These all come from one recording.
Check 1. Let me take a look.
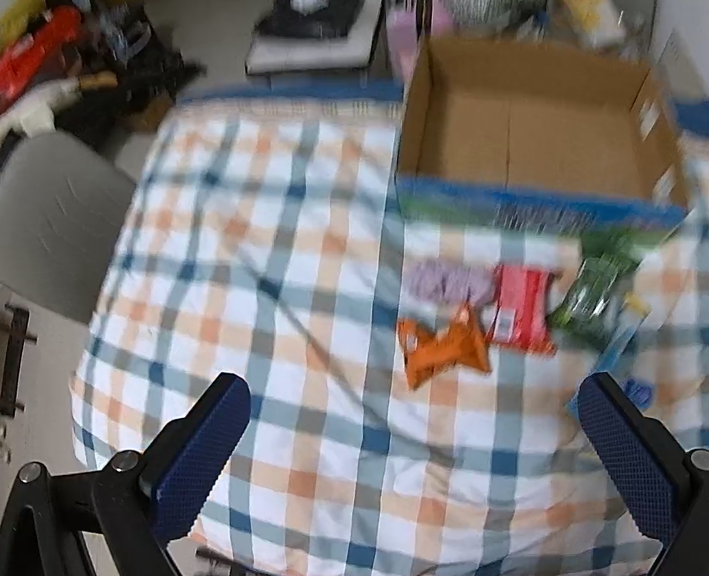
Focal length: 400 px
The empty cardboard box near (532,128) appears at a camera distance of 516 mm.
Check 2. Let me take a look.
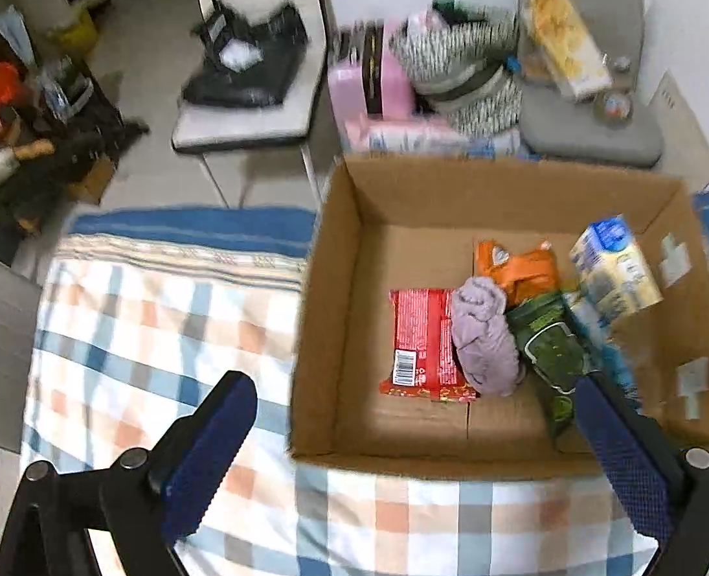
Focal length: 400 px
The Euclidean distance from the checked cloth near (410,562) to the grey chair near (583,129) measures 1010 mm.
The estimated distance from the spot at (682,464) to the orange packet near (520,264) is 301 mm.
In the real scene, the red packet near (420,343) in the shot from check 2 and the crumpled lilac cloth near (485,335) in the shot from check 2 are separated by 65 mm, point to point.
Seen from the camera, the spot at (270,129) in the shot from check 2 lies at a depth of 982 mm.
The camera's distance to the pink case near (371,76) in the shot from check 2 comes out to 946 mm.
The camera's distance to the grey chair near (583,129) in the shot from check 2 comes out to 843 mm.
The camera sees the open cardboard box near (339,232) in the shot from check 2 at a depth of 367 mm.
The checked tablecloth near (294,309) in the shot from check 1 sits 504 mm from the camera.
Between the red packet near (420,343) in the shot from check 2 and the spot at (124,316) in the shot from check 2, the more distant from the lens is the spot at (124,316) in the shot from check 2.
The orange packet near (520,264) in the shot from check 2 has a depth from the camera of 341 mm.
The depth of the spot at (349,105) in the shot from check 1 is 598 mm.
